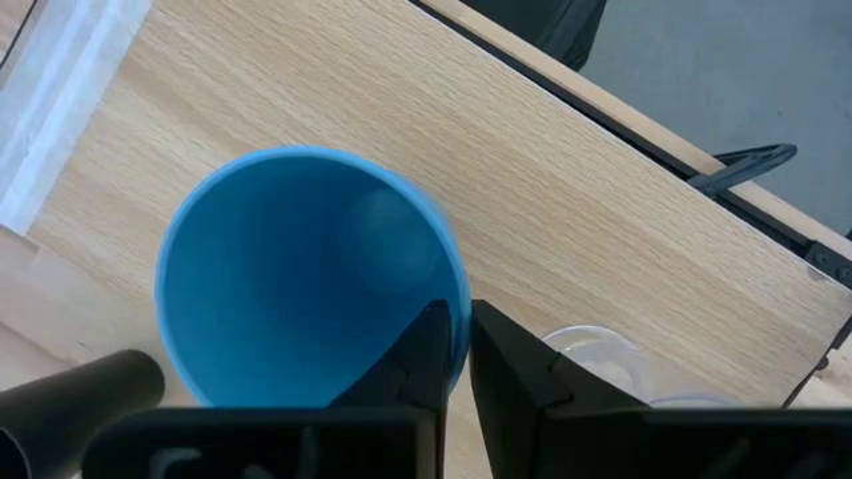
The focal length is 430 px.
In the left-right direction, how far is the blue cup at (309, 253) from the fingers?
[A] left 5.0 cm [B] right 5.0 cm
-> [A] left 5.0 cm
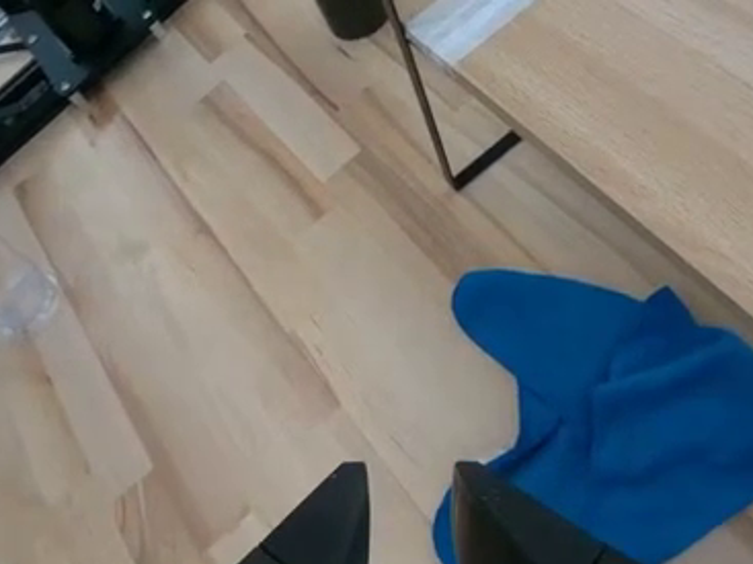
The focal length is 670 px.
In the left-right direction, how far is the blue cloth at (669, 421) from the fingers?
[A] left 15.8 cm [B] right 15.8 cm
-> [B] right 15.8 cm
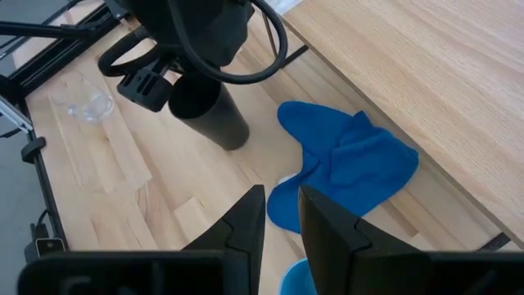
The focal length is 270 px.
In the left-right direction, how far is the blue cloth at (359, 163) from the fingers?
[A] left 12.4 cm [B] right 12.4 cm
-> [B] right 12.4 cm
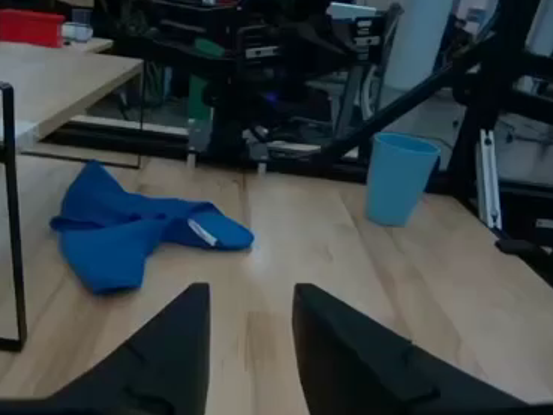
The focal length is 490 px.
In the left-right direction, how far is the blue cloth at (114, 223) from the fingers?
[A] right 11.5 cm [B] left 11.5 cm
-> [B] left 11.5 cm
